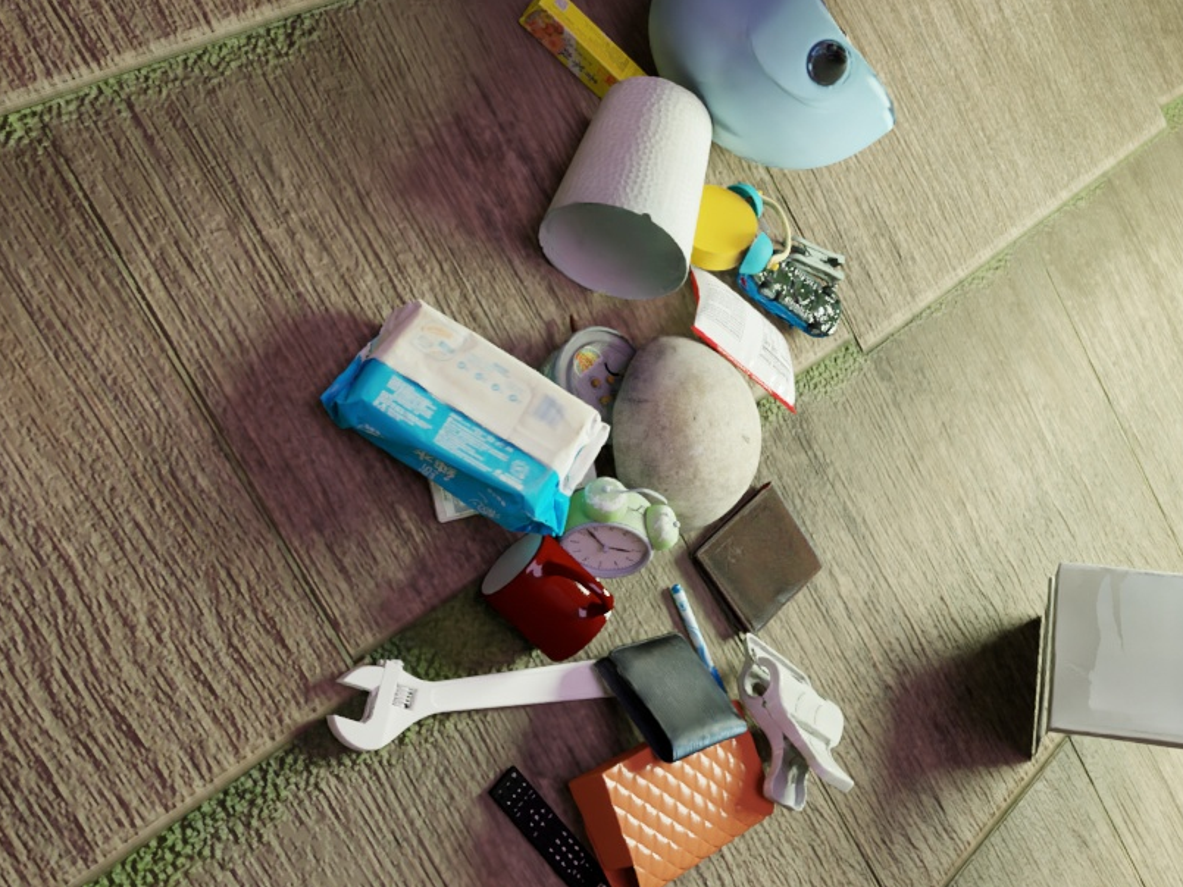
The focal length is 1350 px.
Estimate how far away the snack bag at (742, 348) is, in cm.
126.1
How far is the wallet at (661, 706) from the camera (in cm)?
113.2
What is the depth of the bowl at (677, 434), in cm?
118.0
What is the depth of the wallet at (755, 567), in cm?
126.4
